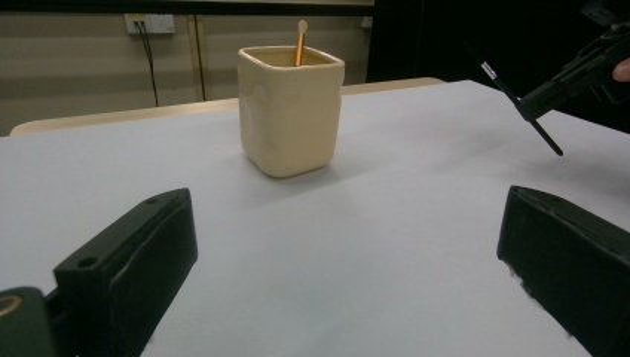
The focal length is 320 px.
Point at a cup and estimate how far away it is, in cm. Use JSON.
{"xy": [290, 94], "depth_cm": 27.1}
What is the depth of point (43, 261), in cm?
21.9
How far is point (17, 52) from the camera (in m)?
1.09
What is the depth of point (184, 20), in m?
1.31
